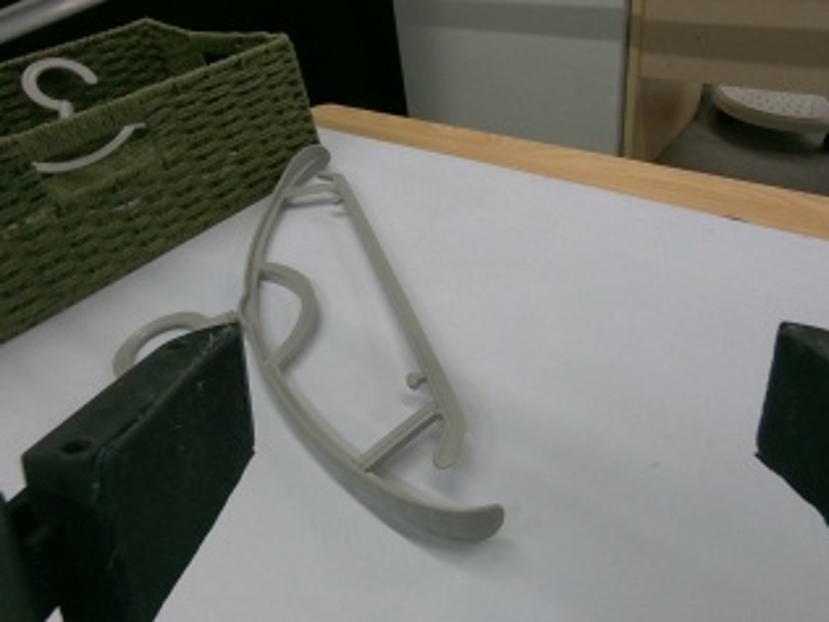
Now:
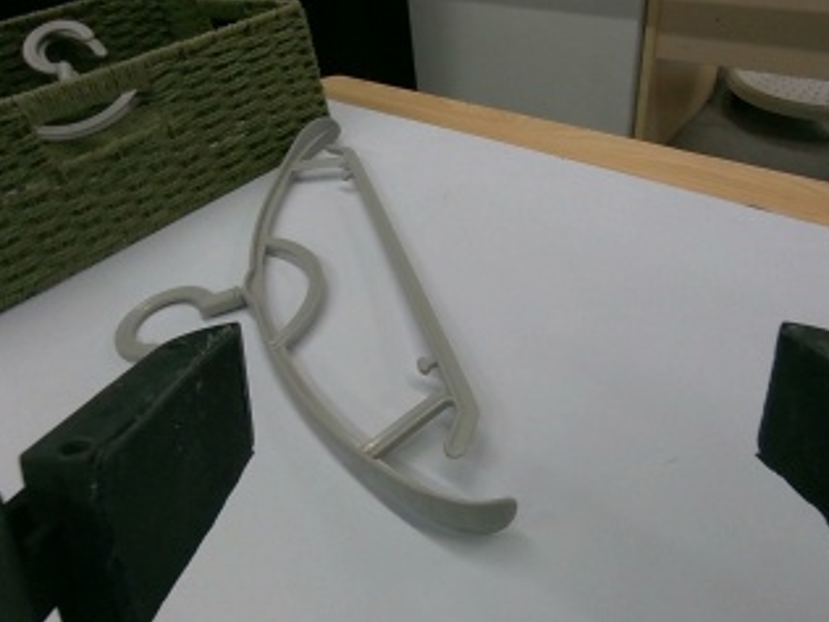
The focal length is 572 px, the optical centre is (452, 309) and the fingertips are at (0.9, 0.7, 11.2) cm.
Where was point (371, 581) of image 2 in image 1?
[363, 590]
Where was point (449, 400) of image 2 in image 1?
[438, 413]
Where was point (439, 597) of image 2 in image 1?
[430, 603]
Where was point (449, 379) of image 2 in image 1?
[438, 393]
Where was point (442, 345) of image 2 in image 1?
[430, 361]
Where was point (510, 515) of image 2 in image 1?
[498, 522]
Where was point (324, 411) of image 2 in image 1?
[316, 428]
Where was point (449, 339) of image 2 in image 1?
[438, 355]
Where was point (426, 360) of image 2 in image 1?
[415, 376]
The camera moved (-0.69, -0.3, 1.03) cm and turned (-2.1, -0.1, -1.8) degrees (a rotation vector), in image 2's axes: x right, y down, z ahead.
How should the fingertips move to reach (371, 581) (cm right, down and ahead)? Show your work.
In image 1: (363, 590)
Lens distortion: small
Corrected for the turn = (363, 590) rotated by (2.1, 0.1, 1.8) degrees = (357, 562)
Shift in y = 562 - 581 = -19 px
Pixels from centre = 562 - 309 = 253 px
Depth = (focal length × move down - pixels from centre × move ahead) / shift = (572 × (-0.3) - 253 × 1.03) / (-19) = (-171.6 - 260.59) / (-19) = -432.19 / (-19) = 22.7 cm
Right of the camera = (x - centre x) × depth / focal length = (371 - 452) × 22.7 / 572 = -3.2 cm
Down from the camera = (y - centre y) × depth / focal length = (581 - 309) × 22.7 / 572 = 10.8 cm
From the fingertips = (right, down, depth) - fingertips = (-3.2, 10.8, 22.7) - (0.9, 0.7, 11.2) = (-4.1, 10.1, 11.5) cm
If I closed now, would that point be between the fingertips? no
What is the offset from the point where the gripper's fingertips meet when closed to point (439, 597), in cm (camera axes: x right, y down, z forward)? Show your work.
In image 1: (430, 603)
Lens distortion: small
Corrected for the turn = (430, 603) rotated by (2.1, 0.1, 1.8) degrees = (423, 576)
Shift in y = 576 - 597 = -21 px
Pixels from centre = 576 - 309 = 267 px
Depth = (focal length × move down - pixels from centre × move ahead) / shift = (572 × (-0.3) - 267 × 1.03) / (-21) = (-171.6 - 275.01) / (-21) = -446.61 / (-21) = 21.3 cm
Right of the camera = (x - centre x) × depth / focal length = (439 - 452) × 21.3 / 572 = -0.5 cm
Down from the camera = (y - centre y) × depth / focal length = (597 - 309) × 21.3 / 572 = 10.7 cm
From the fingertips = (right, down, depth) - fingertips = (-0.5, 10.7, 21.3) - (0.9, 0.7, 11.2) = (-1.4, 10.0, 10.1) cm
If I closed now, would that point be between the fingertips? no
